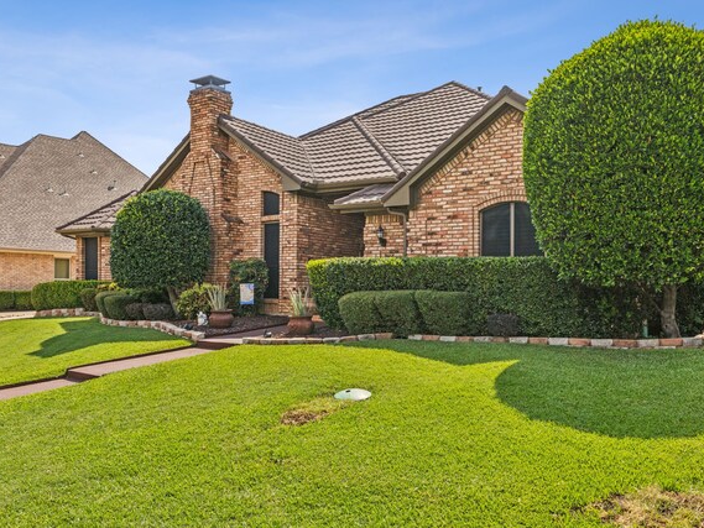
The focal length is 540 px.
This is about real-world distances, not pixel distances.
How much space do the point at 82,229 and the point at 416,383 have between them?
19.8 metres

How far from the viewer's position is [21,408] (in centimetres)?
707

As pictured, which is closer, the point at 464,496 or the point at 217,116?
the point at 464,496

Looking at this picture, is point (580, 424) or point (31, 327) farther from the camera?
point (31, 327)

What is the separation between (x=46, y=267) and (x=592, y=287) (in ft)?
82.7

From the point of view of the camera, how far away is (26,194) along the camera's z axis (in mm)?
27145

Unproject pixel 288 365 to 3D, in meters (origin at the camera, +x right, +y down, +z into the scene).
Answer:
(-0.94, 1.52, 8.10)

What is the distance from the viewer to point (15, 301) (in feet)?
76.2

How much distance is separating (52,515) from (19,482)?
87 centimetres

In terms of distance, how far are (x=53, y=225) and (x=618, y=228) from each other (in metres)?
26.4

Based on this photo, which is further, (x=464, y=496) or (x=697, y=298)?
(x=697, y=298)

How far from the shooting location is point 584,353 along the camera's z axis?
8.25m

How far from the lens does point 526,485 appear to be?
3.87 meters

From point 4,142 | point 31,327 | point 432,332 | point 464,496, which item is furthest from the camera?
point 4,142

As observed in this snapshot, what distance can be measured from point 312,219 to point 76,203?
18.4m

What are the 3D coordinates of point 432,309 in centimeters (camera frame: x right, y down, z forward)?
(153, 87, 1013)

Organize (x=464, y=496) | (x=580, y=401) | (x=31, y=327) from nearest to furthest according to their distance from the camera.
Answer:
(x=464, y=496)
(x=580, y=401)
(x=31, y=327)

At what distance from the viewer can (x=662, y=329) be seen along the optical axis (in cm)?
947

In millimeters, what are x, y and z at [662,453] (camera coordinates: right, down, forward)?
(2505, 1527, 4255)

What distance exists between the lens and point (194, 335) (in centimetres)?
1207

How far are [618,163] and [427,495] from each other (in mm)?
6347

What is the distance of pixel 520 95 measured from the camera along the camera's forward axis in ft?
37.3

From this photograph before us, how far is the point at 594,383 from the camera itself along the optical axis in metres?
6.27
